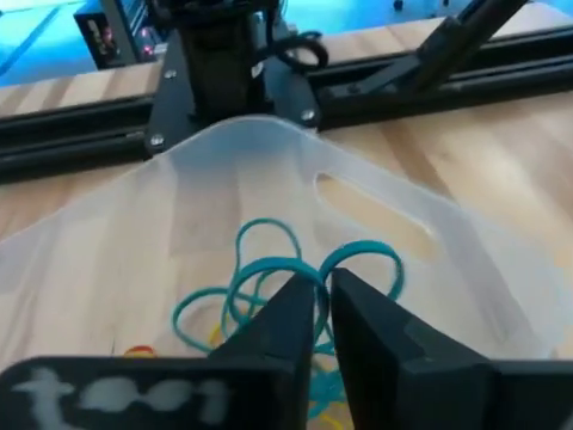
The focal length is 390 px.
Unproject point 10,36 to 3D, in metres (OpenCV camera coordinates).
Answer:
(-2.157, -1.393, 3.012)

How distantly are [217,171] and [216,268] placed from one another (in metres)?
0.09

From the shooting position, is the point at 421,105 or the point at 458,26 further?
the point at 421,105

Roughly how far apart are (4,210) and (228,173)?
16.3 cm

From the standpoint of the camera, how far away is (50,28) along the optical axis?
3045 millimetres

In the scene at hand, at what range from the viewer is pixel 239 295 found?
19.3 cm

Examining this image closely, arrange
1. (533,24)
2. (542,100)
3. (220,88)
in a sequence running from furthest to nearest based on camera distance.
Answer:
(533,24) > (542,100) > (220,88)

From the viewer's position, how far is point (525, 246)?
19.8cm

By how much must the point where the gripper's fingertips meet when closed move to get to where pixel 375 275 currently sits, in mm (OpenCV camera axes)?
(34, 11, 87)

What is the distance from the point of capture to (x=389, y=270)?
0.20 meters

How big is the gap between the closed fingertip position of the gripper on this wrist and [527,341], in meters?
0.11

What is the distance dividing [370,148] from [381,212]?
0.06 meters

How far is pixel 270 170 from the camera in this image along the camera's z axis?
270 mm

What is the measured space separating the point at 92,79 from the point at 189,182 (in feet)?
0.82

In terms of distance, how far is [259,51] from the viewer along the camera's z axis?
0.871ft

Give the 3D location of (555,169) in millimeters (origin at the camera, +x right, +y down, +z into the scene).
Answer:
(167, -29, 237)

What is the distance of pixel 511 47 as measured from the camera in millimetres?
308

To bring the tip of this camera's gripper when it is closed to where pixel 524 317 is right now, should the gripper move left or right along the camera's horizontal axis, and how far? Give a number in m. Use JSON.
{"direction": "right", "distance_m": 0.096}

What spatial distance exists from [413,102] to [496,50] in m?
0.09

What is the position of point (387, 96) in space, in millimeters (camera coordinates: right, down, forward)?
(74, -87, 284)

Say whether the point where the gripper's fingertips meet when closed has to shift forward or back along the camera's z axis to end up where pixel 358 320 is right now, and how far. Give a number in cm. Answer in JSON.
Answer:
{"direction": "back", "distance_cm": 3.3}

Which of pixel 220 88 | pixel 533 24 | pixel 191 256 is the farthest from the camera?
pixel 533 24

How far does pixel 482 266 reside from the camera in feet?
0.63

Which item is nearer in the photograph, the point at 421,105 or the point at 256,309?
the point at 256,309

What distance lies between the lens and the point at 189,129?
0.916ft

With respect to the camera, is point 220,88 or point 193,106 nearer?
point 220,88

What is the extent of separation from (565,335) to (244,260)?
154 millimetres
